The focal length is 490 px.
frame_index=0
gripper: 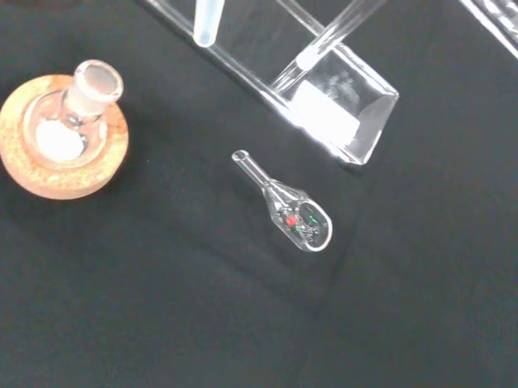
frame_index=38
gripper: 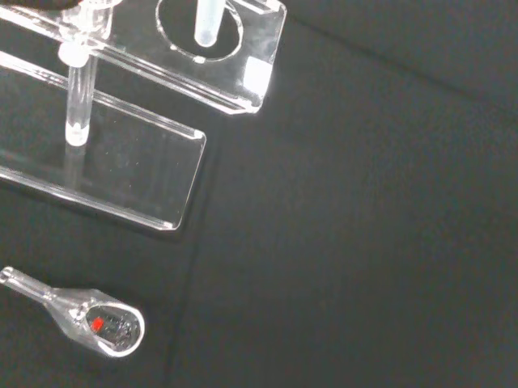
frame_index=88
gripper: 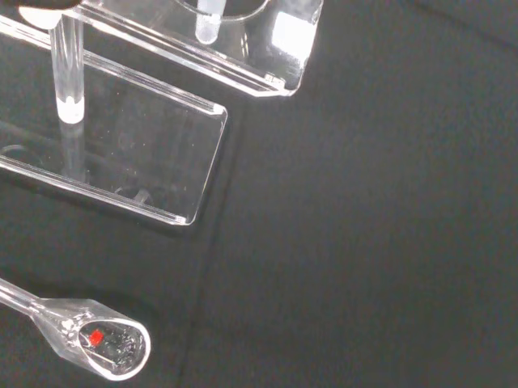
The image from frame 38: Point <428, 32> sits 24.7 inches from the camera.
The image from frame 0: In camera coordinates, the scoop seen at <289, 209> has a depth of 15.8 inches.
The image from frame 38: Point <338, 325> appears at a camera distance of 17.3 inches.
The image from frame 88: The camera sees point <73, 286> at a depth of 12.3 inches.
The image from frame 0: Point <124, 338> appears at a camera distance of 13.4 inches.
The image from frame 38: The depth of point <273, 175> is 18.4 inches.
